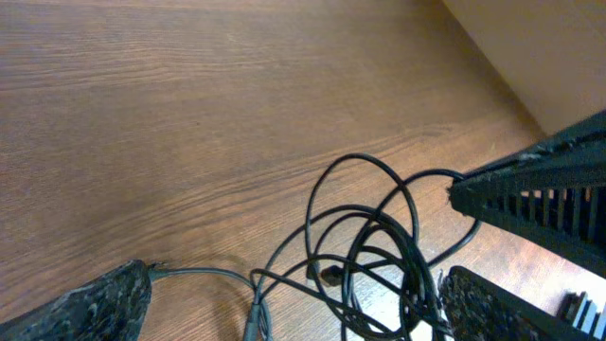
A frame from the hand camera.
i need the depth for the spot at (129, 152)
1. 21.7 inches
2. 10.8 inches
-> 2
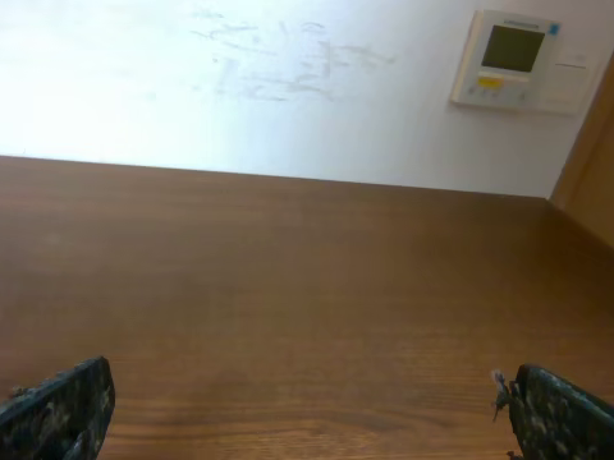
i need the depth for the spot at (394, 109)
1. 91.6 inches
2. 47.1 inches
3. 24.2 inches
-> 3
